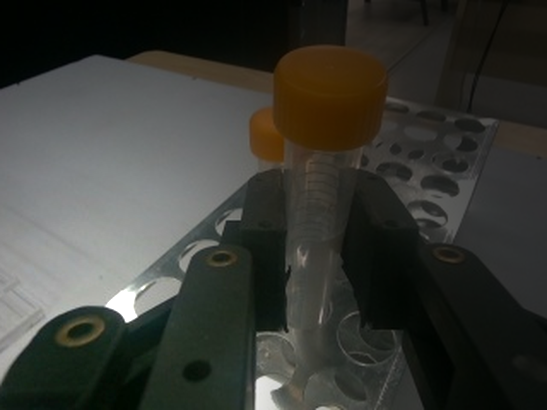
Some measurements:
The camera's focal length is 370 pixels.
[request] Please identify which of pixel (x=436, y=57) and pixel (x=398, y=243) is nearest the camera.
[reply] Pixel (x=398, y=243).
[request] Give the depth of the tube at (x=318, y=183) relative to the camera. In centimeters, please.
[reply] 7.5 centimetres.
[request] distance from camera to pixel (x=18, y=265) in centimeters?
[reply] 25.4 centimetres.
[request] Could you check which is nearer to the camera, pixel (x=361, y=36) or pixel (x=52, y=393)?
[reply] Pixel (x=52, y=393).
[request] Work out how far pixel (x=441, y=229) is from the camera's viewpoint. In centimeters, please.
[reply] 15.7 centimetres.
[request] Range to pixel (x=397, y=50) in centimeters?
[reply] 262.0 centimetres.
